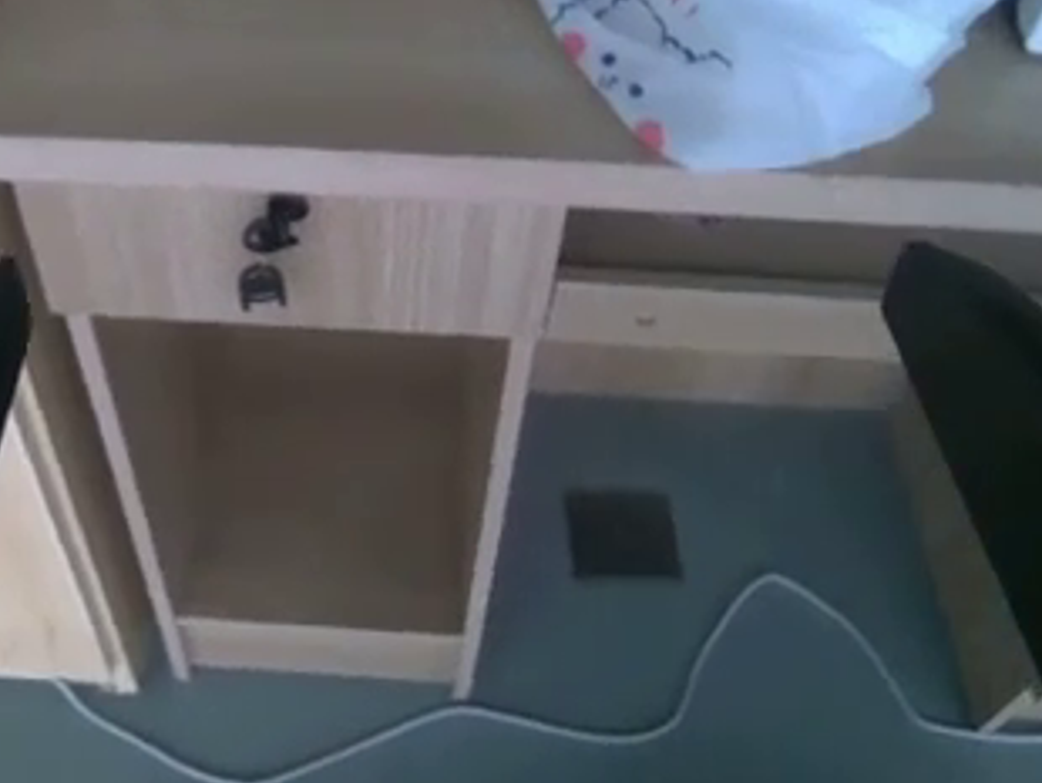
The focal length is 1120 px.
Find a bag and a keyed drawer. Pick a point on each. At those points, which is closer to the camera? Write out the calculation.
Bag: pixel (764, 15), depth ≈ 47.6 cm
Keyed drawer: pixel (152, 253), depth ≈ 58.6 cm
Comparison: 47.6 < 58.6
Closer to the camera: bag
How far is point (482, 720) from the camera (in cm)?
101.5
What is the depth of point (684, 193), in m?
0.523
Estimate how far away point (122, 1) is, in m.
0.590
